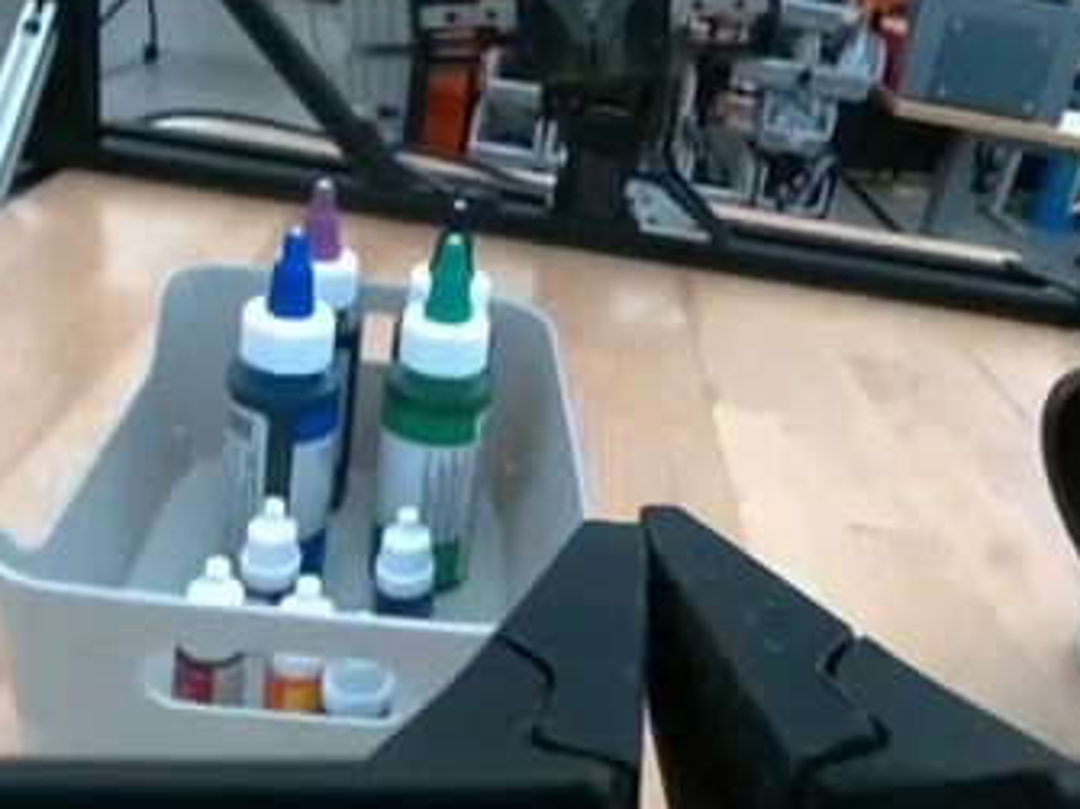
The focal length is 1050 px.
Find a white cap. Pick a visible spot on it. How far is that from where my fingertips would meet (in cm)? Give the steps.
Where the fingertips would meet: at (638, 541), depth ≈ 10.9 cm
White cap: at (407, 568), depth ≈ 30.9 cm
Ahead = object depth - fingertip depth = 30.9 - 10.9 = 20.0 cm
Right of the fingertips ≈ -4.9 cm
Down from the fingertips ≈ 4.2 cm
Total distance = sqrt(ahead^2 + right^2 + down^2) = sqrt(20.0^2 + (-4.9)^2 + 4.2^2) = 21.0 cm
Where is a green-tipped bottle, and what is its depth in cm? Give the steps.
Position in the image: (436, 394)
Opposite edges: (385, 405), (481, 418)
Span in pixels = sqrt((481 - 385)^2 + (418 - 405)^2) = 97 px
True span ≈ 3.0 cm
Distance = focal length * true span / span in pixels = 1050 * 3.0 / 97 = 32.5 cm
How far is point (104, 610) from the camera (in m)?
0.213
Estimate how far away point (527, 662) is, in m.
0.071
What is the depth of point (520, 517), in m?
0.351
